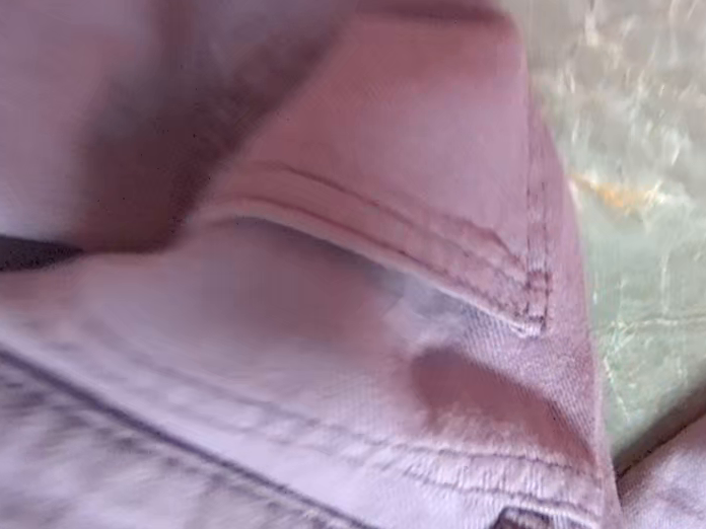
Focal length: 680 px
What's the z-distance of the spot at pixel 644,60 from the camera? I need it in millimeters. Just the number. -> 225
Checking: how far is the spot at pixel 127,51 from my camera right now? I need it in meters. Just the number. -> 0.163
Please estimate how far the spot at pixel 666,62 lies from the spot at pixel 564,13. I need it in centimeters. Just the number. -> 4.5
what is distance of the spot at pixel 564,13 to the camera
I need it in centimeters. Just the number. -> 21.6
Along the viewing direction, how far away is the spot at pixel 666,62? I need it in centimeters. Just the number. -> 22.7
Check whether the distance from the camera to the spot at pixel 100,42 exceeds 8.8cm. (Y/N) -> Y
